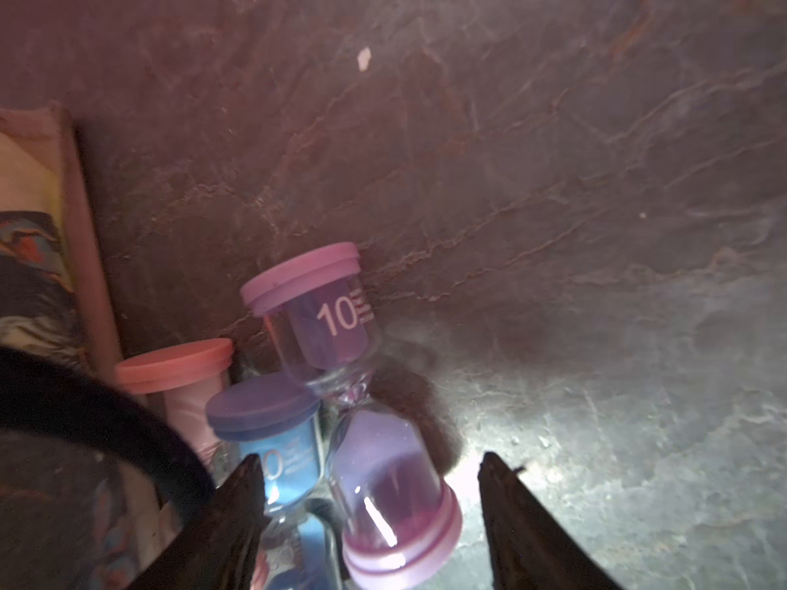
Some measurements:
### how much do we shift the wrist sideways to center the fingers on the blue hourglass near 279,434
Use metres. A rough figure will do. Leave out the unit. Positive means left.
0.03

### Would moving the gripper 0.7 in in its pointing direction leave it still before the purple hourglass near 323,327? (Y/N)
Y

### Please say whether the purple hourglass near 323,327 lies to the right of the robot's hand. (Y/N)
N

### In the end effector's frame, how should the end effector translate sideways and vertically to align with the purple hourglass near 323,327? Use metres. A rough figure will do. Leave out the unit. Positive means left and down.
[0.01, -0.03]

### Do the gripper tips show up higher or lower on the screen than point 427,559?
higher

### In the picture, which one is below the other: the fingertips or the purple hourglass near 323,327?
the fingertips

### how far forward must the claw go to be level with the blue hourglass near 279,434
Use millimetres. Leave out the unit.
21

